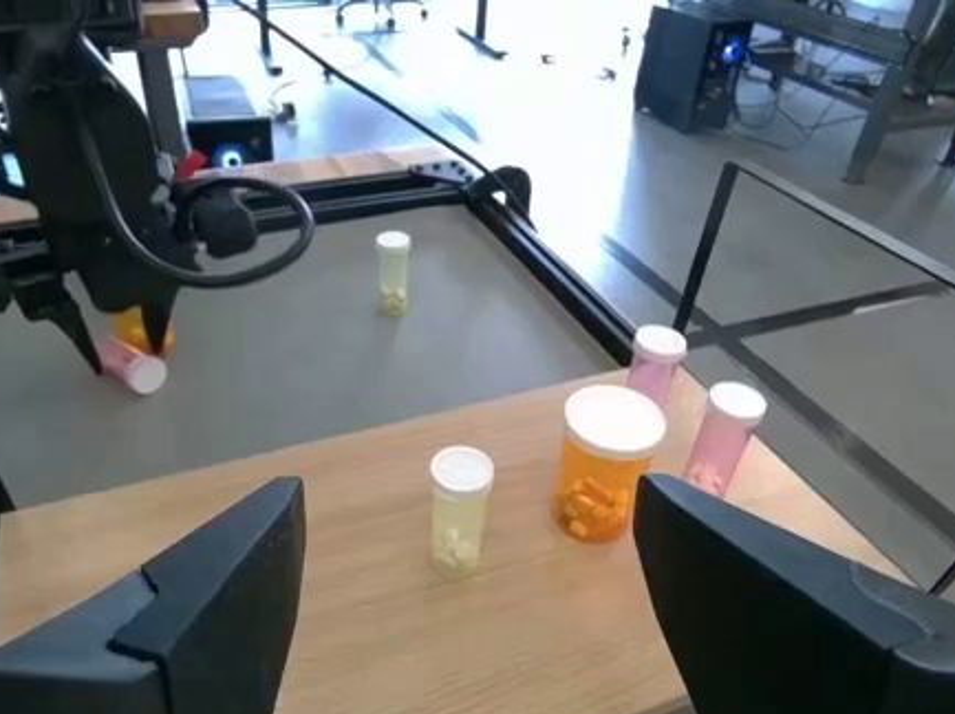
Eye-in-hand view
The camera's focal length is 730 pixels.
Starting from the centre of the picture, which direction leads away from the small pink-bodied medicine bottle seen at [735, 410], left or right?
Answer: left
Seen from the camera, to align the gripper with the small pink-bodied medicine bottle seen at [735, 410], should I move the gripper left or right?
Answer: right
